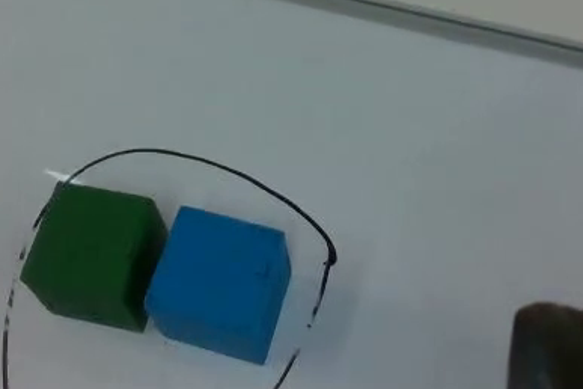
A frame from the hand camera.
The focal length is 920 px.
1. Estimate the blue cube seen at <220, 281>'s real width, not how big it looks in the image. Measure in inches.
2.3 in
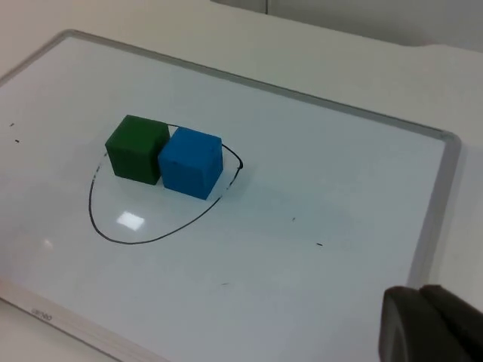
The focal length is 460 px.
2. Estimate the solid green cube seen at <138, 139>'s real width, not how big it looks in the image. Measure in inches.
2.1 in
